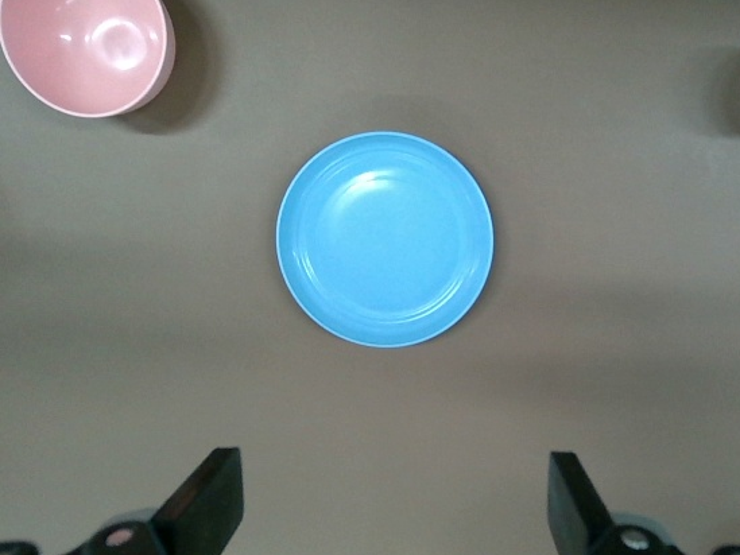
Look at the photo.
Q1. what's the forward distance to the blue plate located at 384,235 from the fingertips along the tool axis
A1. 0.339m

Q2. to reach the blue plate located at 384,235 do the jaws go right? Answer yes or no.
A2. No

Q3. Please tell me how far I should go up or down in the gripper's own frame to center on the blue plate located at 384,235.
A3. Up: 0.058m

